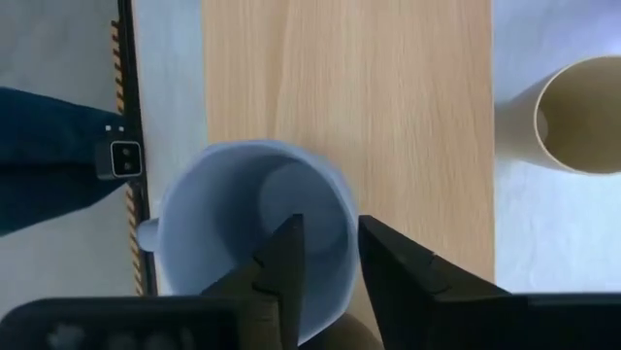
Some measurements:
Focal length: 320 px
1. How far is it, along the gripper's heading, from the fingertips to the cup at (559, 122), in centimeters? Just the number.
20.3
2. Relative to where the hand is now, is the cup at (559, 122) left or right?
right
